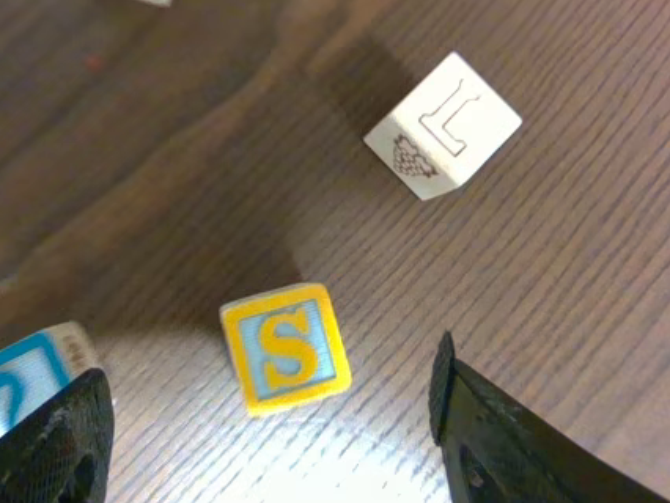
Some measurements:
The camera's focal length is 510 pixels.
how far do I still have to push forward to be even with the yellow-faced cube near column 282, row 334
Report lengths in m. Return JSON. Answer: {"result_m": 0.042}
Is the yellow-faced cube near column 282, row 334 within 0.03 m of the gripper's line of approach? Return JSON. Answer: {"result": true}
